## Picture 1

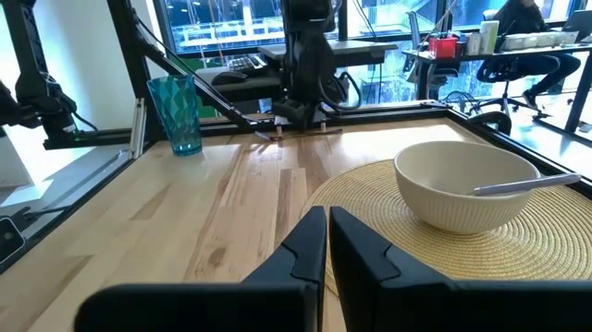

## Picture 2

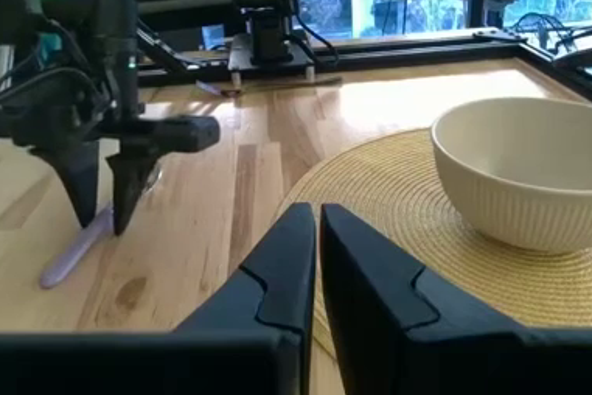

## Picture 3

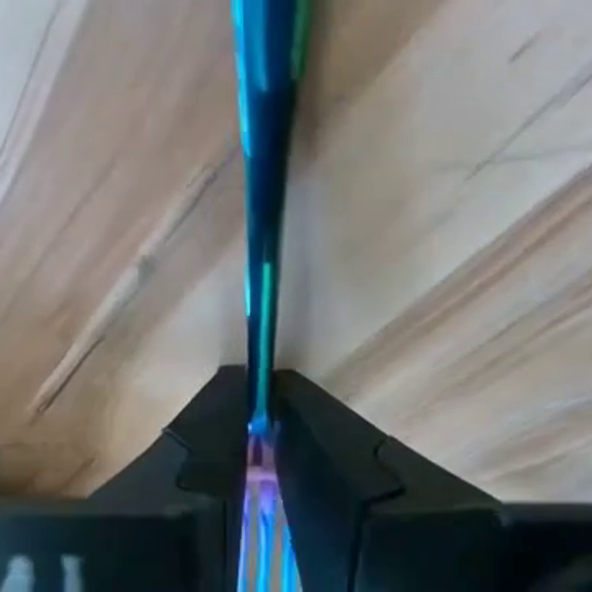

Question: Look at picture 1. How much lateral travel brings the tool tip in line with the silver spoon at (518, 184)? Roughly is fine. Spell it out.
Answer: Right twenty centimetres

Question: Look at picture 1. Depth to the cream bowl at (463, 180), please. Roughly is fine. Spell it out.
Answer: Forty centimetres

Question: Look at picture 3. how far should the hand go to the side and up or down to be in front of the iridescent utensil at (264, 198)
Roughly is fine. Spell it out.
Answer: Left zero centimetres; up four centimetres

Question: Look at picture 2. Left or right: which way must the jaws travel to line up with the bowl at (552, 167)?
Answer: Right

